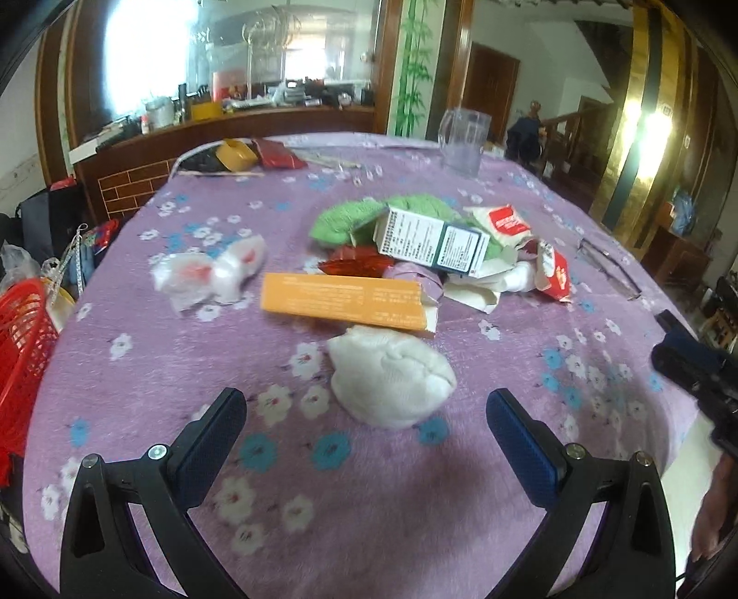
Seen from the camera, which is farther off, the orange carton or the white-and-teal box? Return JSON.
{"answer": "white-and-teal box"}
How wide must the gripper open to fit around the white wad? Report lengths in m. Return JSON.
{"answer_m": 0.065}
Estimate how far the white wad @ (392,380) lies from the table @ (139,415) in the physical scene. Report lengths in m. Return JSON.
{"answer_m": 0.166}
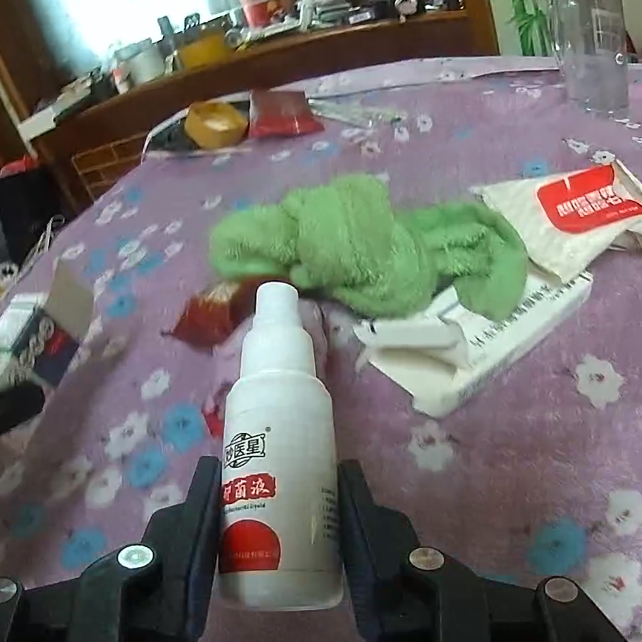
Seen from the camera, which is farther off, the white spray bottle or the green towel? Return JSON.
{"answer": "green towel"}
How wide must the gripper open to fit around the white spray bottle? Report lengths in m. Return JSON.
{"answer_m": 0.029}
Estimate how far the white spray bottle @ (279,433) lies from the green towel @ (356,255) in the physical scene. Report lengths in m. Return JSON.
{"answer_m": 0.109}
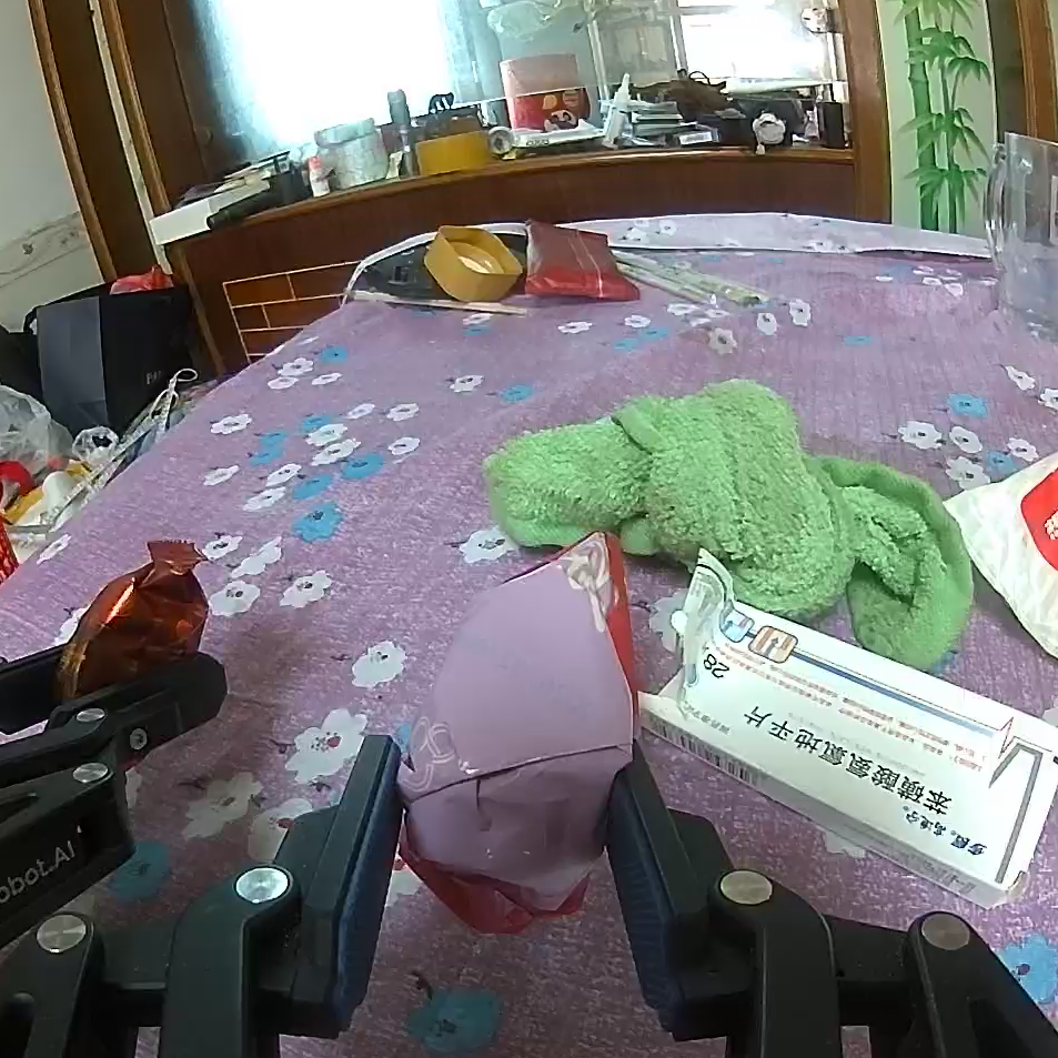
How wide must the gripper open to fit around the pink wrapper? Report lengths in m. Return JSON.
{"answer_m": 0.035}
